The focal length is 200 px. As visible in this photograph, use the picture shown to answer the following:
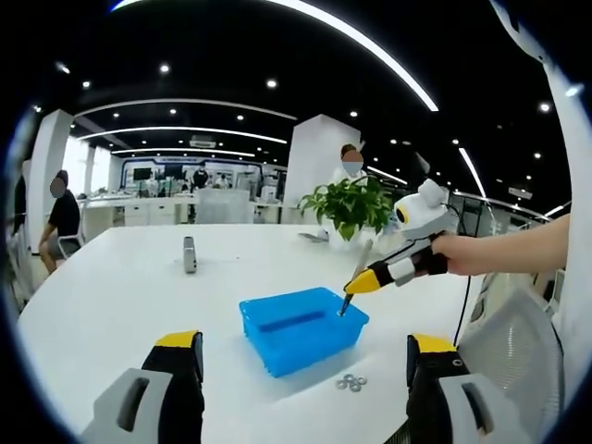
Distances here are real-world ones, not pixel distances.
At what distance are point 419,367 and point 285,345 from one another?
0.234 metres

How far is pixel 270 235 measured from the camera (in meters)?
0.942

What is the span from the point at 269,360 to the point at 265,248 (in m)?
0.560

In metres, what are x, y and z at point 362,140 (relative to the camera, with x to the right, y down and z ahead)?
(1.097, -1.999, 3.404)

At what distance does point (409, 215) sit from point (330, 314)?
0.732 feet

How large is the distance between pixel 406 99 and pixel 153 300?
327.4 centimetres

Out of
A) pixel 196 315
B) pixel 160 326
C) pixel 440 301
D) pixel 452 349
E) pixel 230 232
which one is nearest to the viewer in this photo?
pixel 452 349

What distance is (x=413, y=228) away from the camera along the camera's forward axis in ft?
0.804

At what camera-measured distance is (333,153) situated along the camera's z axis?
2.987m

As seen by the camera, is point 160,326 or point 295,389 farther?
point 160,326

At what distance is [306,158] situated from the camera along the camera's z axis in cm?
307.0

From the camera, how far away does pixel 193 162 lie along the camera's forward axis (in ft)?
13.944

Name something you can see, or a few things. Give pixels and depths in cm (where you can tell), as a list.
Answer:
- blue container (277,348)
- tweezers (356,274): 26.7 cm

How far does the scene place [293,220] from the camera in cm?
327.0

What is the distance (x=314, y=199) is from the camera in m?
0.829

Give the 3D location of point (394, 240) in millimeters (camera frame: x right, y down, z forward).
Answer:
(325, -2, 674)

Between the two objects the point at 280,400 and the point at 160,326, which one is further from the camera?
the point at 160,326

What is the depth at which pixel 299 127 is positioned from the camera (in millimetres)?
3294
